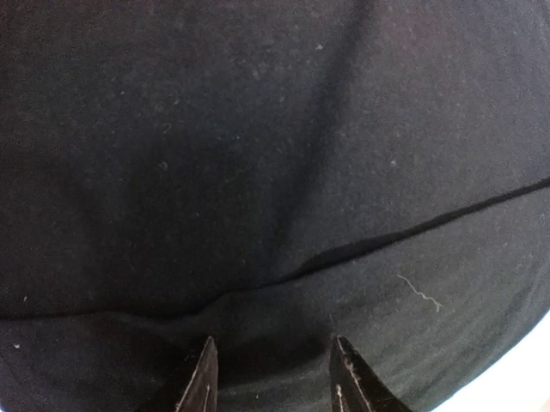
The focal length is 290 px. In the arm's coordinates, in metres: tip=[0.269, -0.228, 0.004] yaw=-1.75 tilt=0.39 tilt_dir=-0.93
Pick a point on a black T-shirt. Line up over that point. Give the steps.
Black T-shirt: pixel (266, 176)
Spot straight below the gripper: (271, 345)
Offset right in the picture ~ -0.001 m
Offset up in the picture ~ 0.060 m
Picture right, in the arm's axes = (cos(yaw), sin(yaw)) = (cos(-1.75), sin(-1.75)) = (-0.178, -0.984)
Picture up, in the arm's axes = (-sin(yaw), cos(yaw)) = (0.984, -0.178)
Move = offset right * picture right + offset up * picture up = -0.001 * (-0.178, -0.984) + 0.060 * (0.984, -0.178) = (0.059, -0.010) m
New position = tip + move = (0.269, -0.228) + (0.059, -0.010) = (0.328, -0.238) m
Length of the move = sqrt(0.059**2 + (-0.010)**2) = 0.060 m
Lined up to begin with (within 0.02 m)? 0.060 >= 0.02, so no
